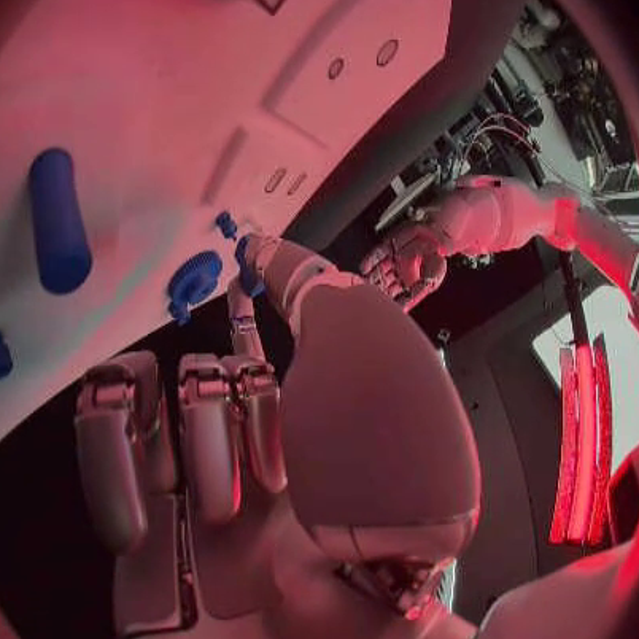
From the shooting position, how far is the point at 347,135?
7.59 inches

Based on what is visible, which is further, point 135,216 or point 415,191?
point 415,191

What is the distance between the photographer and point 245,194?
0.495 ft

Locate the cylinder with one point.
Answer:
(58,216)

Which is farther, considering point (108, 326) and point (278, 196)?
point (278, 196)

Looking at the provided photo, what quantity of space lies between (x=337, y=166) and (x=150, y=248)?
0.738 feet

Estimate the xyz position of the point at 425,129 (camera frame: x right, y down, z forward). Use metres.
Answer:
(0.222, -0.309, 0.351)

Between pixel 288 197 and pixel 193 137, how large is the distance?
0.14 meters

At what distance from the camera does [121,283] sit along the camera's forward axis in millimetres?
112

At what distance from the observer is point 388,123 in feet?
0.76

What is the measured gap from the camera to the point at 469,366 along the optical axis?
2085mm

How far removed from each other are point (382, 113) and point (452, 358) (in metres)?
2.60

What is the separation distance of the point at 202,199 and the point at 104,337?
138 mm

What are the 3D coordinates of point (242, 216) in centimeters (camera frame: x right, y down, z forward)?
(-7.1, -7.8, 18.6)

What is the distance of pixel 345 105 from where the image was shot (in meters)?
0.14

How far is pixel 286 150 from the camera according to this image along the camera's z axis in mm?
145

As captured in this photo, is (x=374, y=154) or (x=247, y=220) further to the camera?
(x=374, y=154)

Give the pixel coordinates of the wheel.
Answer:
[194, 282]

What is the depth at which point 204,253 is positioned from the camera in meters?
0.18
